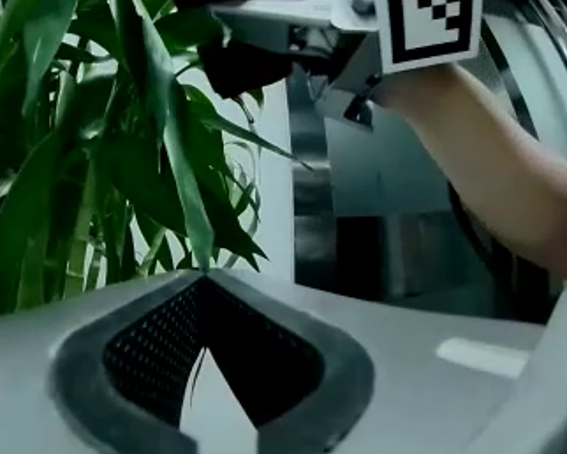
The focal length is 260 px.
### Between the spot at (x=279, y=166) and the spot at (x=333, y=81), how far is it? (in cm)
around 38.8 centimeters

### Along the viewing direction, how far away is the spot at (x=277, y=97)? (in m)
around 0.563 meters

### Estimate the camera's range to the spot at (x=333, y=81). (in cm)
around 17.0 centimeters

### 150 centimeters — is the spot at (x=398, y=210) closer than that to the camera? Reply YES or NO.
YES

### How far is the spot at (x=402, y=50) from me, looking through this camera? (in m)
around 0.135 meters

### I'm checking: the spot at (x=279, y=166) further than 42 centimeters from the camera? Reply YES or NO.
YES

